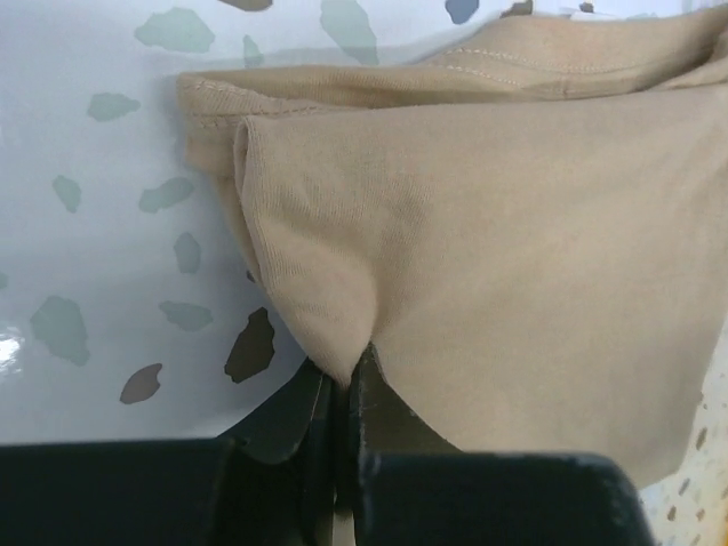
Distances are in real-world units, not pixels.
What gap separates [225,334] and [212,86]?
0.227 feet

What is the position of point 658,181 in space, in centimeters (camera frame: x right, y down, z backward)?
(13.1, -4.1, -19.4)

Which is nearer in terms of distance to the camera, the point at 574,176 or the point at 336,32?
the point at 336,32

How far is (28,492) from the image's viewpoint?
31 millimetres

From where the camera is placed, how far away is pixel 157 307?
12.3 centimetres

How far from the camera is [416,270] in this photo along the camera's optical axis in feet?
0.455

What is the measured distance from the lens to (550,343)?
0.626ft

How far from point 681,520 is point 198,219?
46.0 cm

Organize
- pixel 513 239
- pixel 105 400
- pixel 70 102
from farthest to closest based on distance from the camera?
pixel 513 239 → pixel 105 400 → pixel 70 102

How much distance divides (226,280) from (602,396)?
19.3 cm

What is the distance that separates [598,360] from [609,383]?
1.9 cm

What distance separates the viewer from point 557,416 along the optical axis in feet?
0.678

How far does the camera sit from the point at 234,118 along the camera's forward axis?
0.362 ft

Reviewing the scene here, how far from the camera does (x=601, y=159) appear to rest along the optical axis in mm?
167

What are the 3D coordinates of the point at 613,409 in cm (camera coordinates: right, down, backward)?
(12.9, 7.1, -22.7)

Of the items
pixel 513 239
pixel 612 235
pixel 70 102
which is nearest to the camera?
pixel 70 102

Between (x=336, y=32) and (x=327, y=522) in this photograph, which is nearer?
(x=327, y=522)

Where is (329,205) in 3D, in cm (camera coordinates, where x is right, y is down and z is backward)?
(-0.9, -1.8, -11.9)

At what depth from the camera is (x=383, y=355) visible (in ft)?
0.483

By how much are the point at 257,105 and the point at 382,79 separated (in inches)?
1.46

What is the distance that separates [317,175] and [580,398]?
173 mm

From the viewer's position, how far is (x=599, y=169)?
16.9cm

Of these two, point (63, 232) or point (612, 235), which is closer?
point (63, 232)
